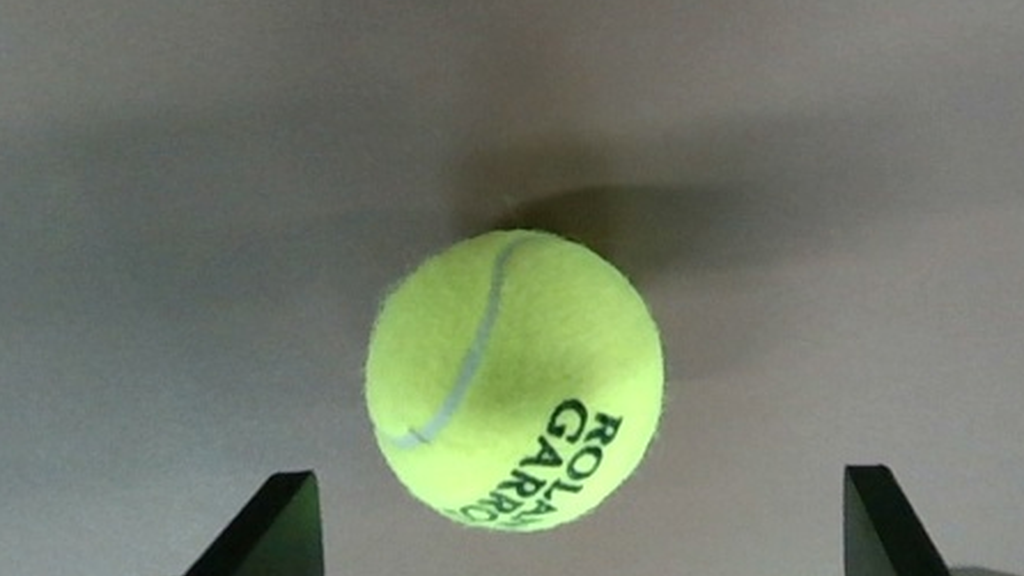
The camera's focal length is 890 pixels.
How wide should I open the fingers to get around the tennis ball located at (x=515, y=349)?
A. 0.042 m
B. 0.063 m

B. 0.063 m

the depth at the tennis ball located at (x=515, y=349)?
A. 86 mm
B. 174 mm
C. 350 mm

B. 174 mm

